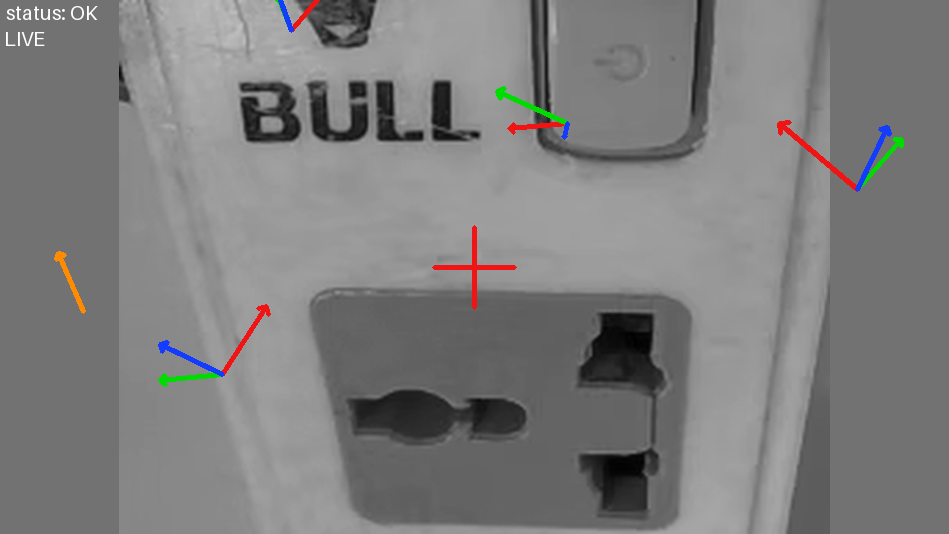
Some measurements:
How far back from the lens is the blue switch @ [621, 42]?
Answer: 7.4 cm
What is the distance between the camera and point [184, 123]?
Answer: 8.4 cm
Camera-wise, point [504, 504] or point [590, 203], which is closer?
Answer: point [590, 203]
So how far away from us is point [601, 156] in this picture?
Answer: 8.1 cm
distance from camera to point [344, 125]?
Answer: 8.2 cm
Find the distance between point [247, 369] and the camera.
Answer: 10.2 cm
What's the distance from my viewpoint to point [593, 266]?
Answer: 8.9 cm
